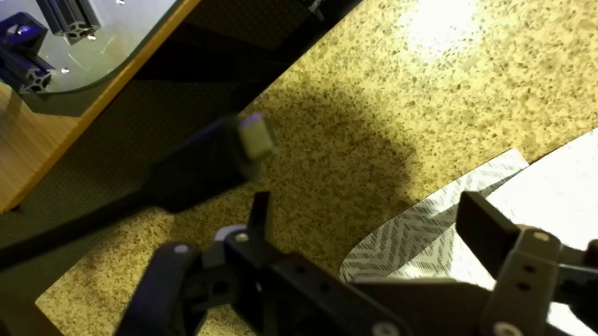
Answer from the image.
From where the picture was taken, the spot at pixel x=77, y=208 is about one thousand four hundred fifty-six millimetres away.
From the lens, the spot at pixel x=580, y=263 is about one hundred eleven millimetres away.
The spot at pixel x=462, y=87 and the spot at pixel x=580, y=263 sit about one hundred seventy-eight millimetres from each other.
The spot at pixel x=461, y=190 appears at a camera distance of two hundred seventy-six millimetres.
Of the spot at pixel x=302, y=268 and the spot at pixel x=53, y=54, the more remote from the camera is the spot at pixel x=53, y=54.
